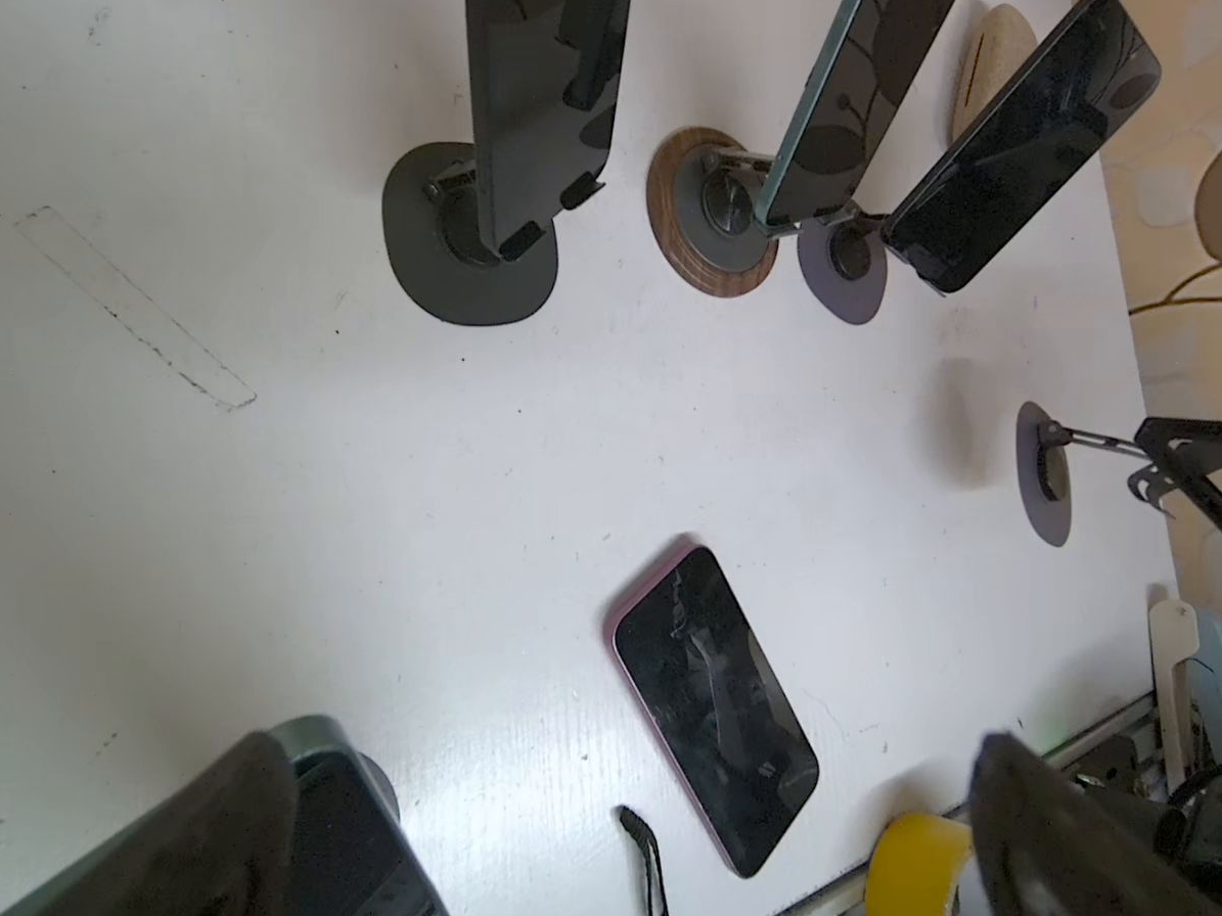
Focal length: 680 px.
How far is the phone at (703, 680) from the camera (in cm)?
34.2
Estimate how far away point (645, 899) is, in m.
0.308
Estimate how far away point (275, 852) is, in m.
0.091
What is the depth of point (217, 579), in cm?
24.3
